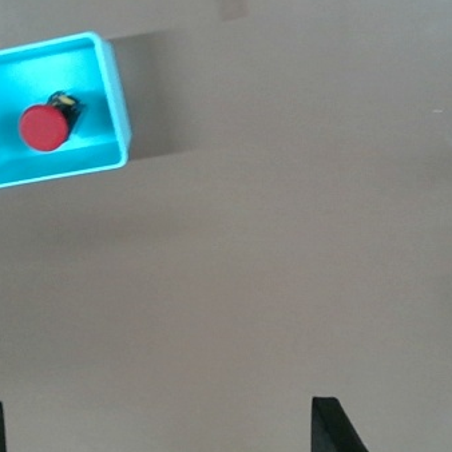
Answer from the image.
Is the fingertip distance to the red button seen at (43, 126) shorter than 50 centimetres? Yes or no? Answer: Yes.
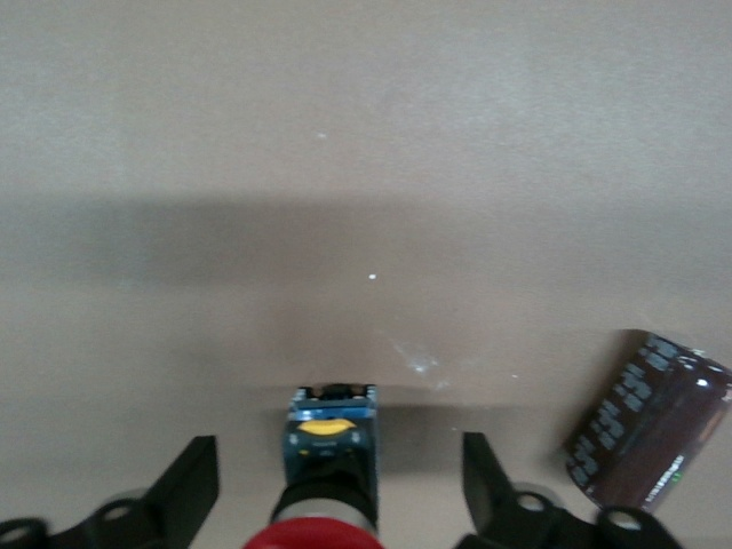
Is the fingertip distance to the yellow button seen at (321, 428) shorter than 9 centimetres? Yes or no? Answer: Yes.
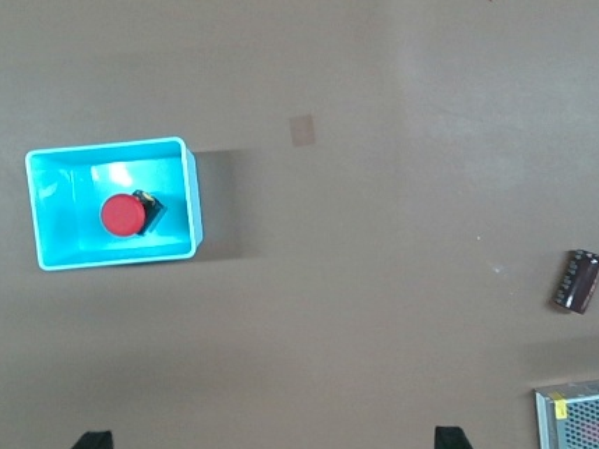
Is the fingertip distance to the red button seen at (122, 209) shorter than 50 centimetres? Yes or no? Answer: Yes.
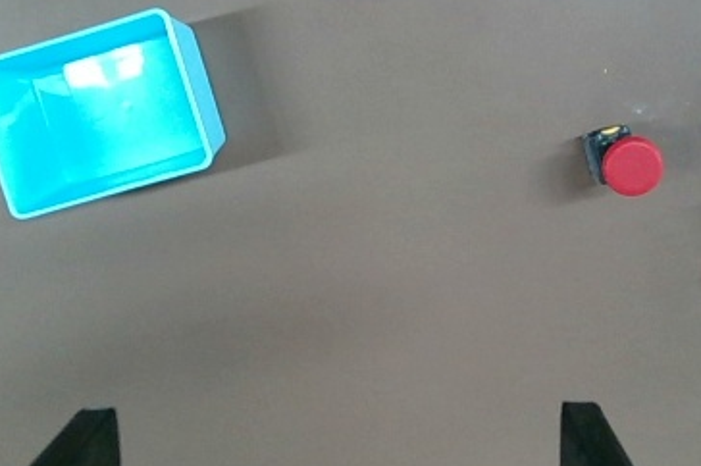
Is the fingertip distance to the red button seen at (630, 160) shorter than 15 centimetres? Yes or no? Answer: No.
